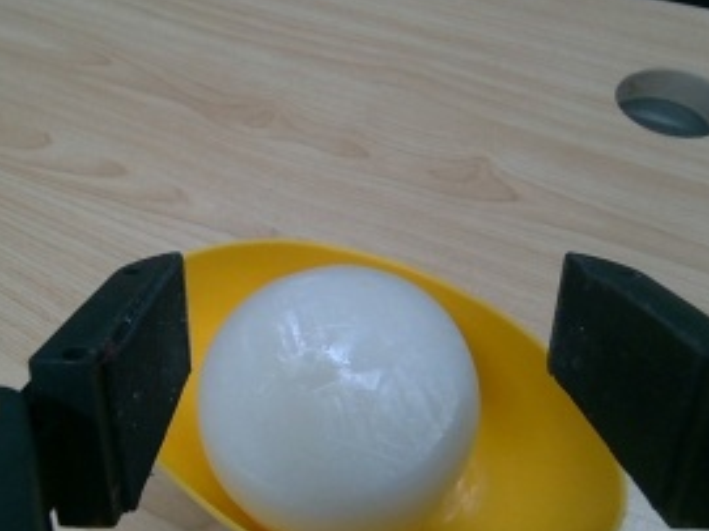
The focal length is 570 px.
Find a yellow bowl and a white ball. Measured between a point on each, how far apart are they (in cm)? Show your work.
Yellow bowl: at (527, 519), depth ≈ 12.8 cm
White ball: at (338, 396), depth ≈ 12.1 cm
Gap across the image ≈ 5.2 cm
Depth gap = 12.8 − 12.1 = 0.7 cm
Straight-line distance = √(gap across the image² + depth gap²) = √(5.2² + 0.7²) = 5.2 cm
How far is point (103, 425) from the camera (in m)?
0.069
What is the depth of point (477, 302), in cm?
14.5
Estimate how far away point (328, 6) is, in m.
0.333
